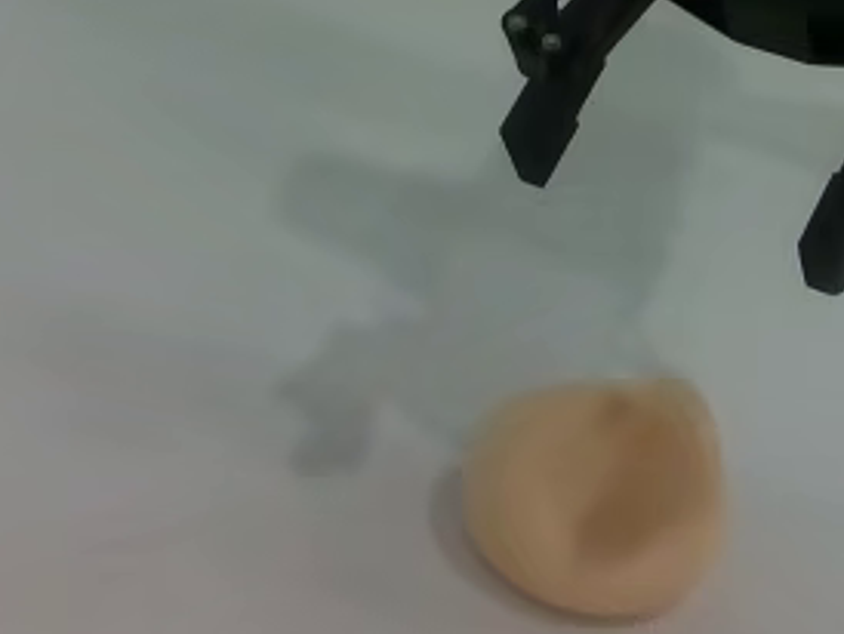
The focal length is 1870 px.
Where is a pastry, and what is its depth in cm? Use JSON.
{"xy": [599, 497], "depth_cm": 43.3}
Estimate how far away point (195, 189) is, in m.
0.550
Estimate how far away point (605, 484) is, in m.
0.436
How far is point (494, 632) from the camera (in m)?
0.412
